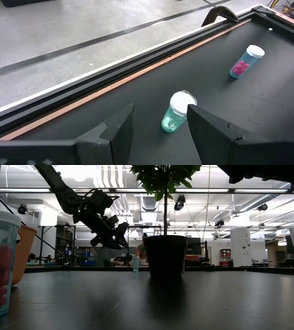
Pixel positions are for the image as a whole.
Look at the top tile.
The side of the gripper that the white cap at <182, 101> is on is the right.
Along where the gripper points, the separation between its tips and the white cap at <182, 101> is 1.8 inches.
